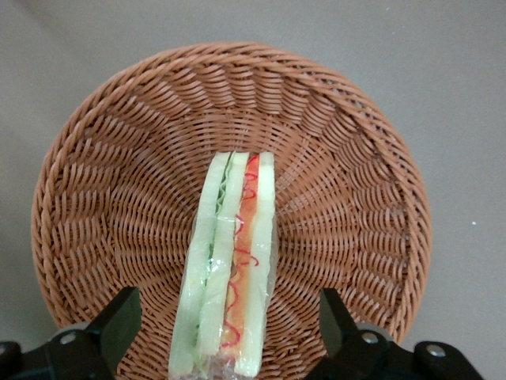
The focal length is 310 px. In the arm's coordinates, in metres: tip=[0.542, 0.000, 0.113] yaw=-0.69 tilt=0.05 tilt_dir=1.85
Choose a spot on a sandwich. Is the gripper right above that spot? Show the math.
Sandwich: pixel (233, 262)
Spot straight below the gripper: (233, 288)
Error right in the image ≈ -0.001 m
Error up in the image ≈ 0.011 m
Image right, in the arm's axes = (cos(yaw), sin(yaw)) = (cos(-0.69), sin(-0.69)) = (0.771, -0.637)
Image up, in the arm's axes = (-sin(yaw), cos(yaw)) = (0.637, 0.771)
Move = error right × image right + error up × image up = -0.001 × (0.771, -0.637) + 0.011 × (0.637, 0.771) = (0.006, 0.009) m
New position = tip + move = (0.542, 0.000) + (0.006, 0.009) = (0.548, 0.009) m
Distance to move = √(0.006² + 0.009²) = 0.011 m
Lined up (within 0.02 m)? 0.011 < 0.02, so yes
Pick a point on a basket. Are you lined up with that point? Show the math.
Basket: pixel (94, 197)
Spot straight below the gripper: (233, 288)
Error right in the image ≈ -0.124 m
Error up in the image ≈ 0.038 m
Image right, in the arm's axes = (cos(yaw), sin(yaw)) = (cos(-0.69), sin(-0.69)) = (0.771, -0.637)
Image up, in the arm's axes = (-sin(yaw), cos(yaw)) = (0.637, 0.771)
Move = error right × image right + error up × image up = -0.124 × (0.771, -0.637) + 0.038 × (0.637, 0.771) = (-0.071, 0.108) m
New position = tip + move = (0.542, 0.000) + (-0.071, 0.108) = (0.471, 0.108) m
Distance to move = √((-0.071)² + 0.108²) = 0.129 m
Lined up (within 0.02 m)? 0.129 ≥ 0.02, so no
